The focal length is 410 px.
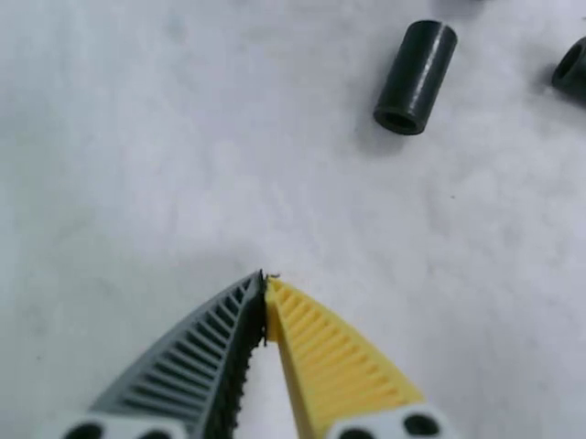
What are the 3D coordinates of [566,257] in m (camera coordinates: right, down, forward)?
(0.091, 0.012, 0.139)

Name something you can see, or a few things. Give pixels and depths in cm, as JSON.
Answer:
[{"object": "sleeve", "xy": [416, 78], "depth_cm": 13.3}]

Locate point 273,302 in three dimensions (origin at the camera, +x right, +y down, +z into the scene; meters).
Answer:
(-0.006, 0.023, 0.117)

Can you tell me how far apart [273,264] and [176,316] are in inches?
1.47

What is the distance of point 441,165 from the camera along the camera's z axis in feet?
0.47

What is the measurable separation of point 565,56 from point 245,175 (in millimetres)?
118

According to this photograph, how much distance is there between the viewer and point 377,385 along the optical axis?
0.09m

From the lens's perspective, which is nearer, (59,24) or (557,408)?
(557,408)

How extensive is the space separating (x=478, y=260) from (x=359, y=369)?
0.229ft

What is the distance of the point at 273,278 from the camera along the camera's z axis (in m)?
0.13

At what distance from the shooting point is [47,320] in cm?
14.1

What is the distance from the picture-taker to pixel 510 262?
5.48 inches

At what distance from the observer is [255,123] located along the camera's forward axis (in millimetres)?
149

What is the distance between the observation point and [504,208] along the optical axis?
142 millimetres

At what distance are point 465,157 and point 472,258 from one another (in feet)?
0.12

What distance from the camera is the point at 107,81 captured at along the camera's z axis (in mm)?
152

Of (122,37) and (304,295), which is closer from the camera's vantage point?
(304,295)

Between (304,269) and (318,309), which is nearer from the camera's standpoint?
(318,309)
